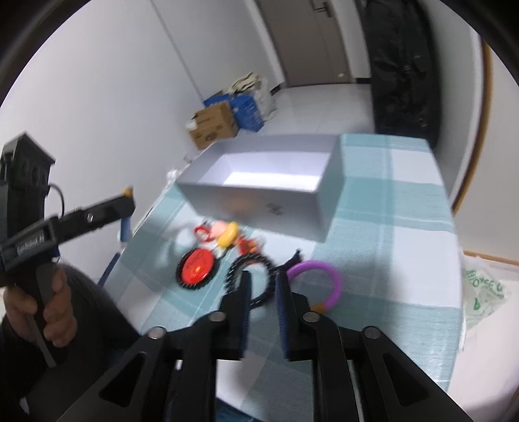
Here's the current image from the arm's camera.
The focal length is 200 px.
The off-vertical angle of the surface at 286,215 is 0°.
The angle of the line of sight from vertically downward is 48°.
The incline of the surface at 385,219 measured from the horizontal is 0°.
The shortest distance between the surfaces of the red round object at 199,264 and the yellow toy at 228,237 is 1.2 centimeters.
